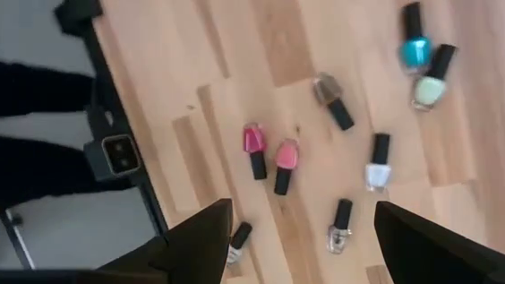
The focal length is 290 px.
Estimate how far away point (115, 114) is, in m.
0.355
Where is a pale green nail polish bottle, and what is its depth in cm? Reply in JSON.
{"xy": [431, 85], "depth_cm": 27.4}
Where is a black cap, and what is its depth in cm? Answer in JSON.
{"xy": [447, 49], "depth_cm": 26.8}
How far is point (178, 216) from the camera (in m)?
0.382
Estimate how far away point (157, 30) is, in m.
0.324
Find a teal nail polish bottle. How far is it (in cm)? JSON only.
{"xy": [415, 49], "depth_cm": 26.9}
